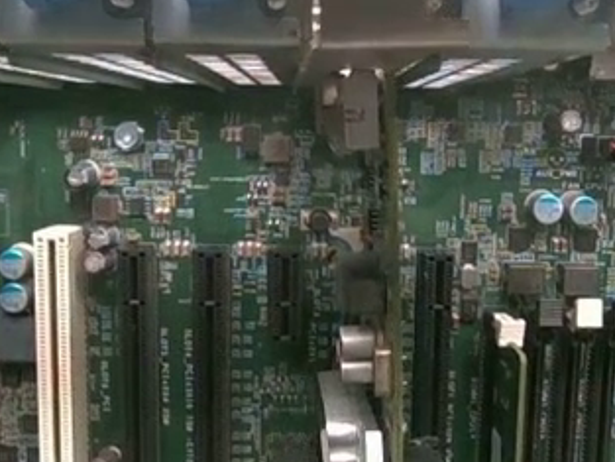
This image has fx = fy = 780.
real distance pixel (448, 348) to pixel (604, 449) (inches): 2
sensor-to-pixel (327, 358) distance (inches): 9
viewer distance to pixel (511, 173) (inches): 8
